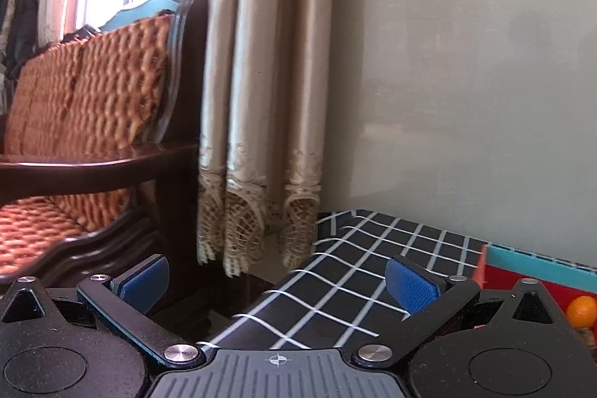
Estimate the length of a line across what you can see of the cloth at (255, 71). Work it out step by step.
Physical span ~ 20.1 cm
Opposite edges: (205, 69), (327, 76)
Span in the image = sqrt((327 - 205)**2 + (76 - 69)**2) = 122 px
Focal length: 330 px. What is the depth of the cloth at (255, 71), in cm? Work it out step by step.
Depth = focal length * physical span / span in the image = 330 * 20.1 / 122 = 54.4 cm
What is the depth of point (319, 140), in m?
0.554
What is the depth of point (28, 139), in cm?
108.3
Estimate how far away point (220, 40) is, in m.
0.489
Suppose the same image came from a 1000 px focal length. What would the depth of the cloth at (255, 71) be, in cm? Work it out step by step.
Depth = focal length * physical span / span in the image = 1000 * 20.1 / 122 = 164.8 cm
